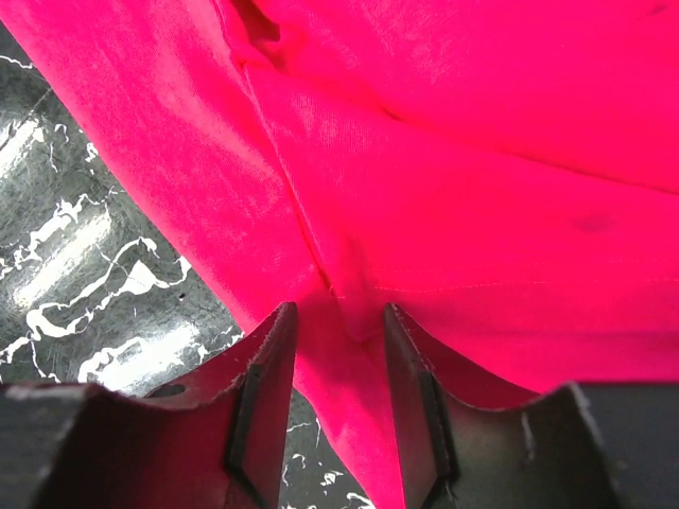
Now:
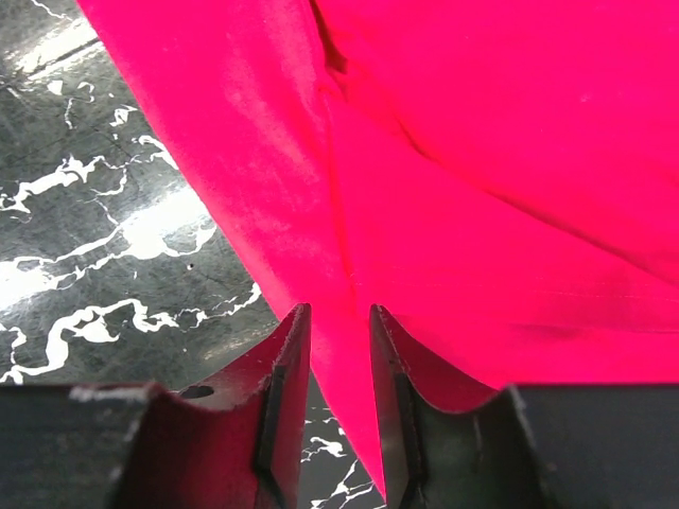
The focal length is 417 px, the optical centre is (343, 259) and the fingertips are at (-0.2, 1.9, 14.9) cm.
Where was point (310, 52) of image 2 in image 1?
[219, 23]
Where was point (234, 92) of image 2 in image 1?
[168, 95]
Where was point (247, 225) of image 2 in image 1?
[196, 239]
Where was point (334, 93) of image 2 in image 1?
[260, 64]
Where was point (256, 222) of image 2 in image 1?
[205, 234]
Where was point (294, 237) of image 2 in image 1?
[252, 246]
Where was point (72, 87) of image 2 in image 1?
[50, 131]
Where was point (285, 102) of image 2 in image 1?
[220, 91]
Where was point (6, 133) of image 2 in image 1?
[12, 187]
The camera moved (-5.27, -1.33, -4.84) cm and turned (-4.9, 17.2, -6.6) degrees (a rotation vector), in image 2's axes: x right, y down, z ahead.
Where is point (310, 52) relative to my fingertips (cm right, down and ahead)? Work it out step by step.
In image 1: (219, 23)
Lens distortion: small
Without the rotation = (219, 23) rotated by (4.9, -17.2, 6.6) degrees = (90, -90)
Shift in x = 90 - 310 = -220 px
Pixels from centre = 90 - 343 = -253 px
Depth = (focal length * move right - pixels from centre * move ahead) / shift = (417 * (-5.27) - (-253) * (-4.84)) / (-220) = (-2197.59 - 1224.52) / (-220) = -3422.11 / (-220) = 15.6 cm
Right of the camera = (x - centre x) * depth / focal length = (310 - 343) * 15.6 / 417 = -1.2 cm
Down from the camera = (y - centre y) * depth / focal length = (52 - 259) * 15.6 / 417 = -7.7 cm
Offset = (right, down, depth) - fingertips = (-1.2, -7.7, 15.6) - (-0.2, 1.9, 14.9) = (-1.0, -9.6, 0.7) cm
Between the fingers? no
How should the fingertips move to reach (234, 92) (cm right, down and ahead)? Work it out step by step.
In image 1: (168, 95)
Lens distortion: small
Without the rotation = (168, 95) rotated by (4.9, -17.2, 6.6) degrees = (10, -19)
Shift in x = 10 - 234 = -224 px
Pixels from centre = 10 - 343 = -333 px
Depth = (focal length * move right - pixels from centre * move ahead) / shift = (417 * (-5.27) - (-333) * (-4.84)) / (-224) = (-2197.59 - 1611.72) / (-224) = -3809.31 / (-224) = 17.0 cm
Right of the camera = (x - centre x) * depth / focal length = (234 - 343) * 17.0 / 417 = -4.4 cm
Down from the camera = (y - centre y) * depth / focal length = (92 - 259) * 17.0 / 417 = -6.8 cm
Offset = (right, down, depth) - fingertips = (-4.4, -6.8, 17.0) - (-0.2, 1.9, 14.9) = (-4.2, -8.7, 2.1) cm
Between the fingers? no
